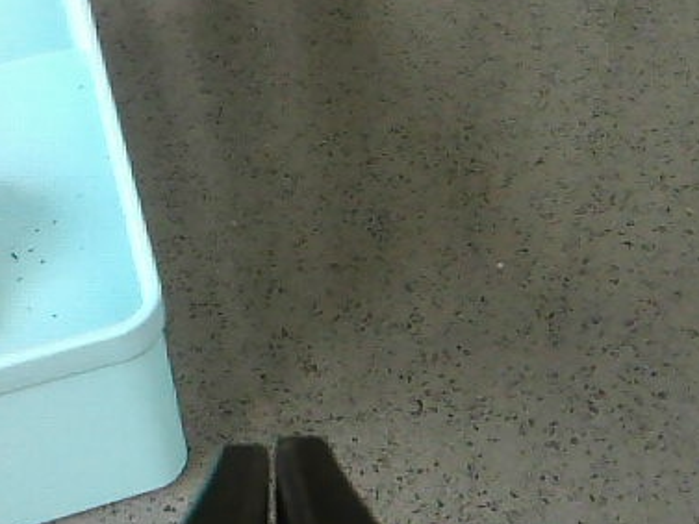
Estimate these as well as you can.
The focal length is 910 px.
depth to the spot at pixel 594,449 = 33.6 cm
nearer the camera, the spot at pixel 258,486 or the spot at pixel 115,78 = the spot at pixel 258,486
depth reading for the spot at pixel 475,95 = 47.7 cm
farther from viewpoint the spot at pixel 373,56 vs the spot at pixel 154,482 = the spot at pixel 373,56
depth to the spot at pixel 127,134 = 47.4 cm
the spot at pixel 258,486 / the spot at pixel 475,95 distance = 40.0 cm
dist the spot at pixel 154,482 to the spot at pixel 594,449 = 15.9 cm
